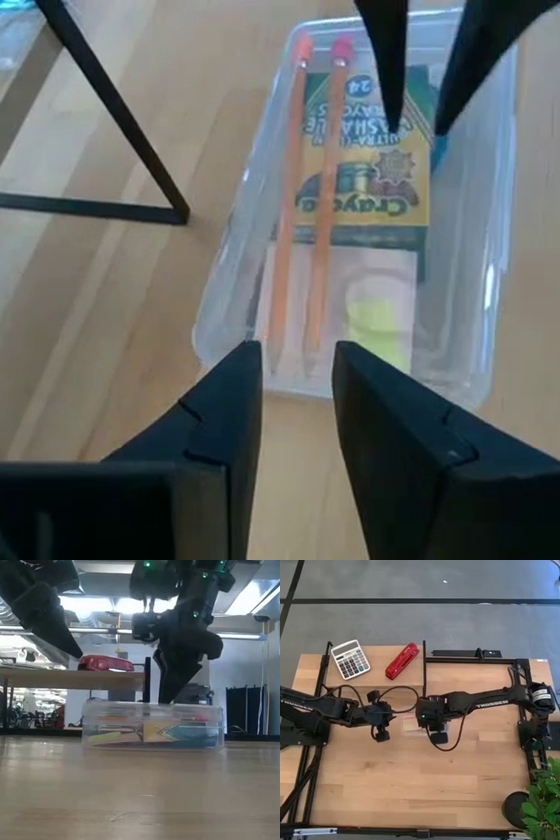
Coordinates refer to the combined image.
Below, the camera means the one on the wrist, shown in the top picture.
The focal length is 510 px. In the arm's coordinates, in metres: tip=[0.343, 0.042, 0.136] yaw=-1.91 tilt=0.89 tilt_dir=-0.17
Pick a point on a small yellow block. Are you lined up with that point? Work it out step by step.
Small yellow block: pixel (375, 321)
Going straight down, the gripper lands at: (339, 477)
Error right in the image ≈ 0.024 m
Error up in the image ≈ 0.068 m
Image right, in the arm's axes = (cos(yaw), sin(yaw)) = (cos(-1.91), sin(-1.91)) = (-0.333, -0.943)
Image up, in the arm's axes = (-sin(yaw), cos(yaw)) = (0.943, -0.333)
Move = error right × image right + error up × image up = 0.024 × (-0.333, -0.943) + 0.068 × (0.943, -0.333) = (0.056, -0.045) m
Goal = tip + move = (0.343, 0.042) + (0.056, -0.045) = (0.399, -0.003) m
Distance to move = √(0.056² + (-0.045)²) = 0.072 m
Lined up (within 0.02 m)? 0.072 ≥ 0.02, so no
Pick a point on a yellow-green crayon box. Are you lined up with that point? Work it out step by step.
Yellow-green crayon box: pixel (371, 148)
Going straight down, the gripper lands at: (339, 477)
Error right in the image ≈ 0.033 m
Error up in the image ≈ 0.155 m
Image right, in the arm's axes = (cos(yaw), sin(yaw)) = (cos(-1.91), sin(-1.91)) = (-0.333, -0.943)
Image up, in the arm's axes = (-sin(yaw), cos(yaw)) = (0.943, -0.333)
Move = error right × image right + error up × image up = 0.033 × (-0.333, -0.943) + 0.155 × (0.943, -0.333) = (0.135, -0.083) m
Goal = tip + move = (0.343, 0.042) + (0.135, -0.083) = (0.478, -0.041) m
Distance to move = √(0.135² + (-0.083)²) = 0.158 m
Lined up (within 0.02 m)? 0.158 ≥ 0.02, so no
